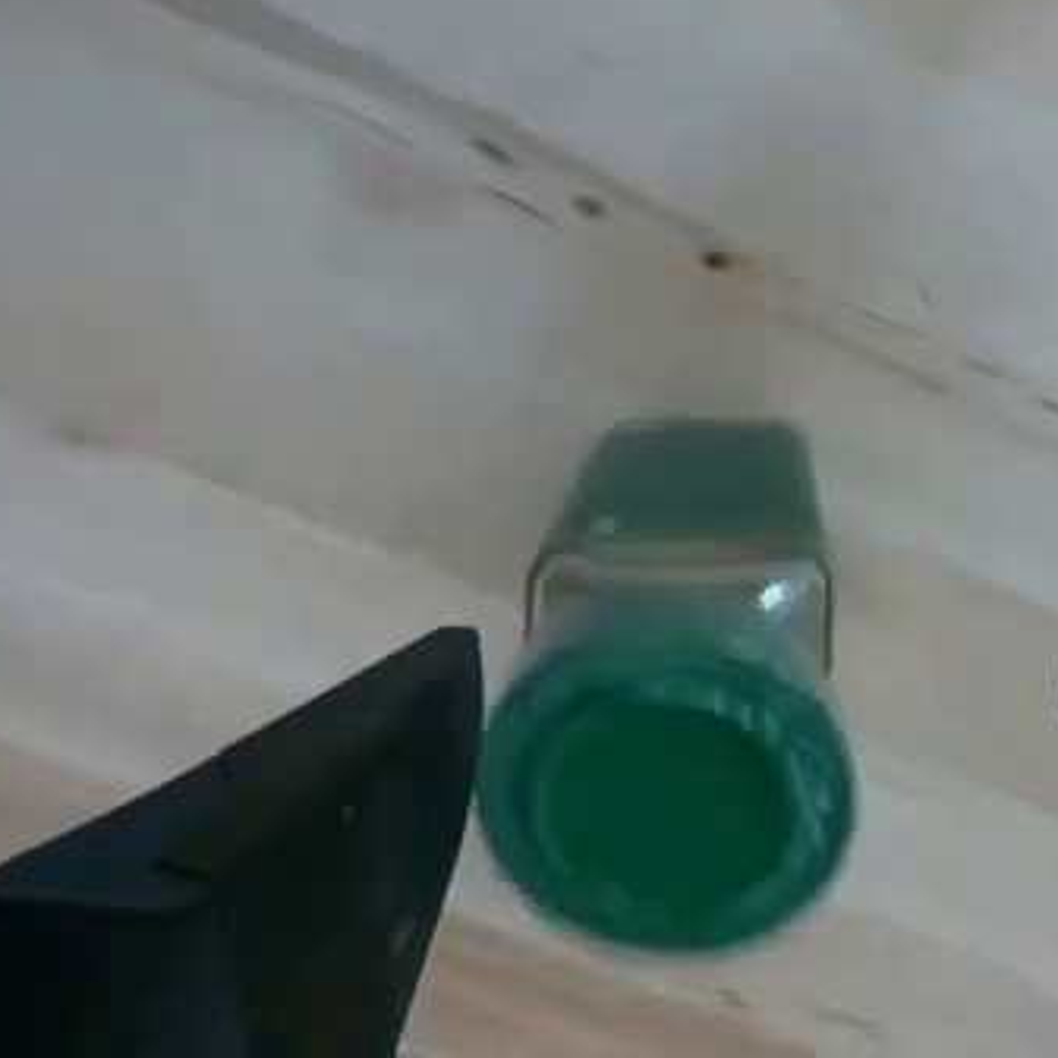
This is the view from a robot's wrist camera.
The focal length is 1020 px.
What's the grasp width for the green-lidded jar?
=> approximately 3.6 centimetres
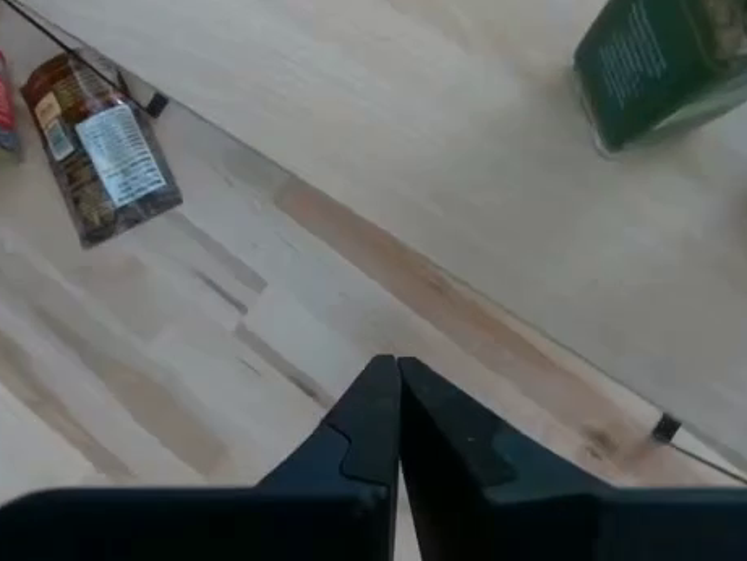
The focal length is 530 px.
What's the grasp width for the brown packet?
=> approximately 7.7 centimetres
